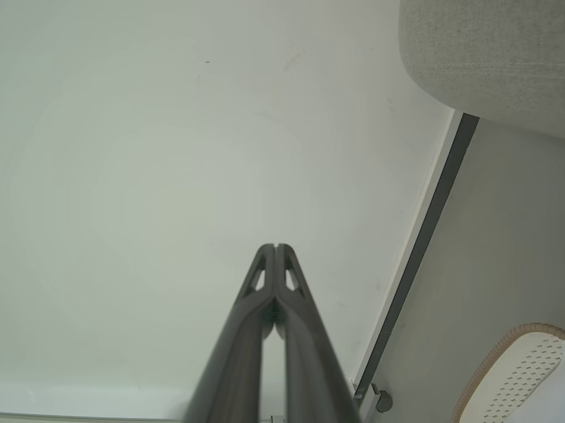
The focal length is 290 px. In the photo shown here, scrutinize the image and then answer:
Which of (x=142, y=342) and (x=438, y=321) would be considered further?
(x=142, y=342)

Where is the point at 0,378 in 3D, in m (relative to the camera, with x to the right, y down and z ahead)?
(-0.989, 0.583, 0.899)

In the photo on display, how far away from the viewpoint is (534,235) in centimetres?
49.6

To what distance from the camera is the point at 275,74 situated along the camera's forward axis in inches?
22.93

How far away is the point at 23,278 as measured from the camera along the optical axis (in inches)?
28.87

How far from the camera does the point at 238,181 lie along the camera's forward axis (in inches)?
26.39

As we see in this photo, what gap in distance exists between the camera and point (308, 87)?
1.962 feet

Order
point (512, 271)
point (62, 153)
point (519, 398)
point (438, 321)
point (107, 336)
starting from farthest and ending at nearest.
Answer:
point (107, 336)
point (438, 321)
point (62, 153)
point (512, 271)
point (519, 398)

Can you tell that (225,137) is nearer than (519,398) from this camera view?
No

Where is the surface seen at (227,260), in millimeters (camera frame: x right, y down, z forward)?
(-149, 131, 763)

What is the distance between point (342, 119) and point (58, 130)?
1.941 feet

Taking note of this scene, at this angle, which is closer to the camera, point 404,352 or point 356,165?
point 356,165

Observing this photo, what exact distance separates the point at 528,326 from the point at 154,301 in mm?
829

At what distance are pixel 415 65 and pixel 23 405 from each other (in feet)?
5.172

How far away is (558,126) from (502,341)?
0.303m

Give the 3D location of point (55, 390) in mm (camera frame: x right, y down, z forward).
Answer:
(-821, 645, 944)

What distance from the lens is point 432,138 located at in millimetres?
665

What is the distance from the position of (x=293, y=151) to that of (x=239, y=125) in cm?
12.8

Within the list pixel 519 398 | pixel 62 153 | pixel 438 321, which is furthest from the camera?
pixel 438 321

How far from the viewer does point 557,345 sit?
0.366 m

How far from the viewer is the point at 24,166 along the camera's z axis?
0.611 m

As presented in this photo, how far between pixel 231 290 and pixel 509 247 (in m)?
0.660

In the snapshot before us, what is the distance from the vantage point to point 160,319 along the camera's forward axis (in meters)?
0.834
